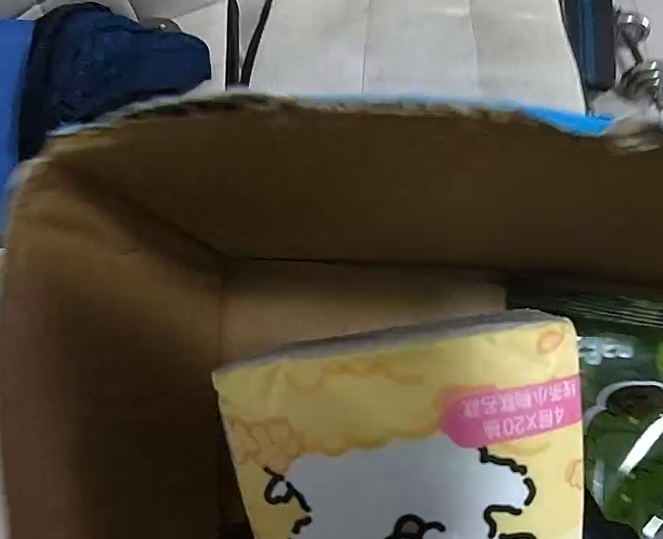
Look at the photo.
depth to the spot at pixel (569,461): 2.7 inches.
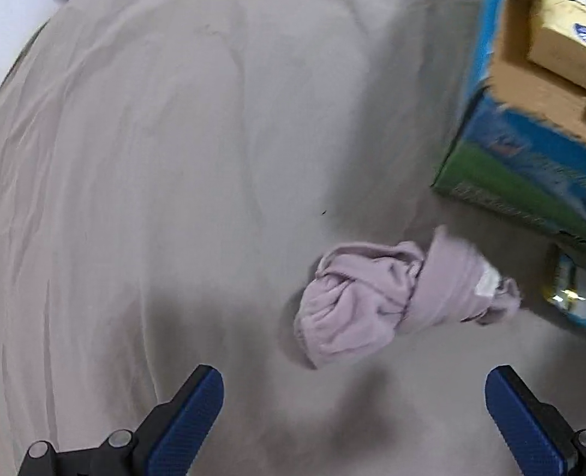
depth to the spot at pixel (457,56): 7.6 inches.
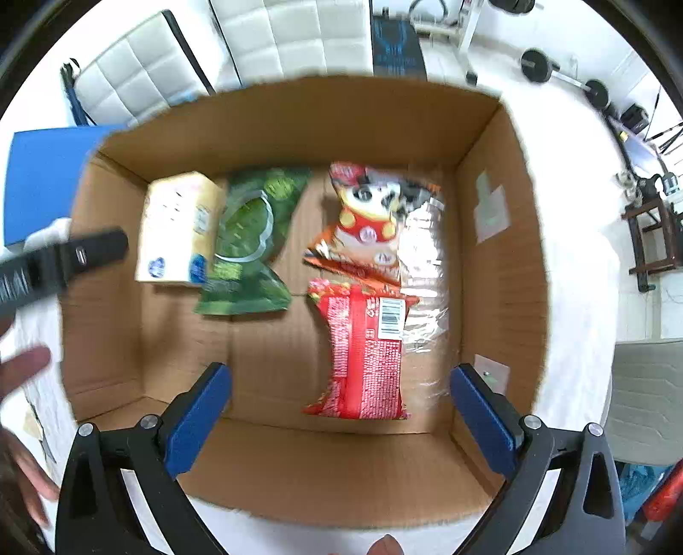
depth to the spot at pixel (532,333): 4.4 inches.
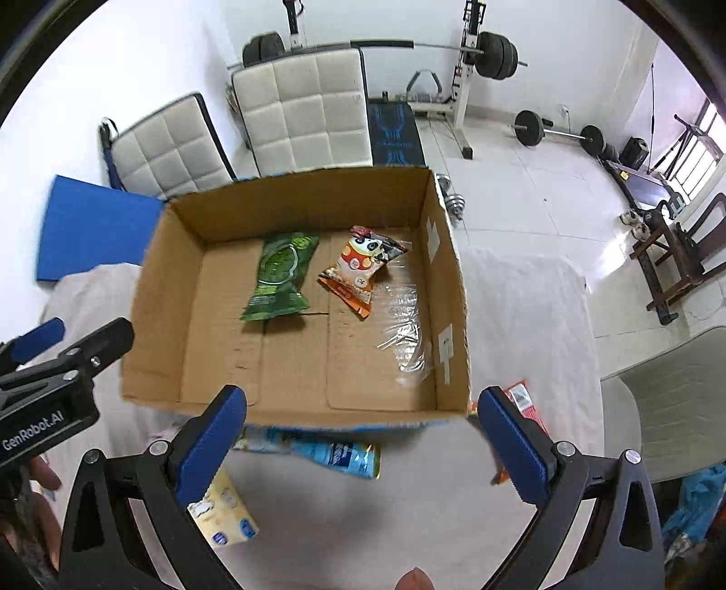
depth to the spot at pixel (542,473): 2.2 inches.
